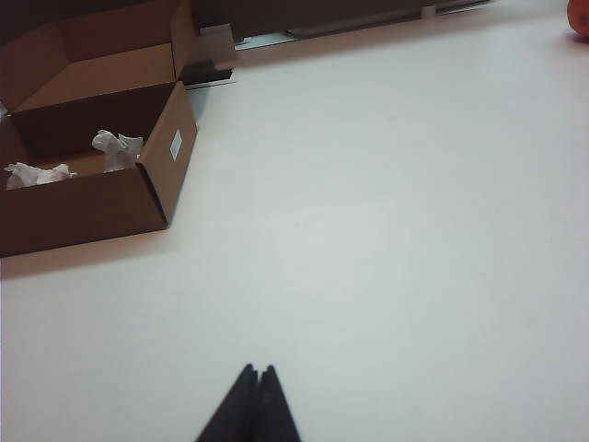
Estimate the distance from the camera to the spot at (272, 128). A rough figure will do. Answer: around 18 inches
Report the depth value at the spot at (445, 298). A rough figure will do. Answer: around 10 inches
Measure the straight-line distance from the spot at (340, 219) to the spot at (457, 43). A rough figure will do. Answer: around 16 inches
For this image, determine the depth of the spot at (340, 219). A rough figure will do. Answer: around 13 inches
dist the spot at (354, 423) to the spot at (445, 298)? A rough figure will do. Answer: around 4 inches
depth from camera for the spot at (5, 393)
A rough figure will do. Answer: around 10 inches
If you stretched a string from the spot at (5, 393) straight to the spot at (468, 278), how long would it be? A rough figure will do. Answer: around 11 inches
